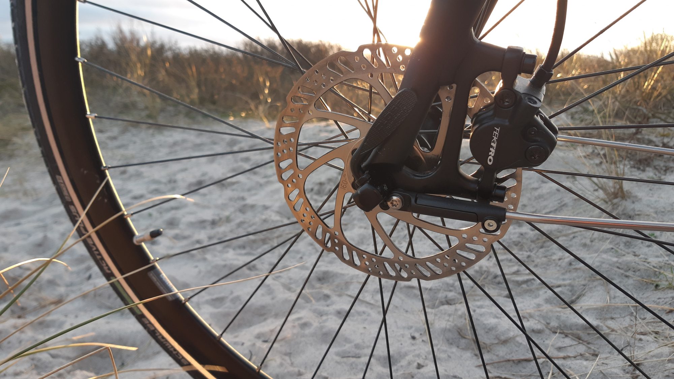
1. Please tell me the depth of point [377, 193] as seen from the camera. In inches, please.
15 inches
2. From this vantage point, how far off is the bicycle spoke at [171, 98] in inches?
19 inches
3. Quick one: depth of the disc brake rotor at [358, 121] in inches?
16 inches
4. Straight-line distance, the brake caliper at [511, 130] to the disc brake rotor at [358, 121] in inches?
4 inches
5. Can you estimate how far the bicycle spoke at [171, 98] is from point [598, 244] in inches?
19 inches
